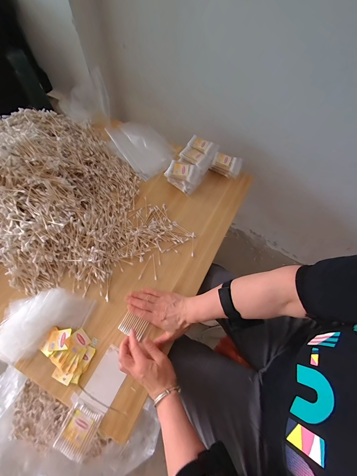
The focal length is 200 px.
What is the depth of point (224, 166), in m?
0.612
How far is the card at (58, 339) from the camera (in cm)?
42.3
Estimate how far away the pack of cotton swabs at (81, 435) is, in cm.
37.4
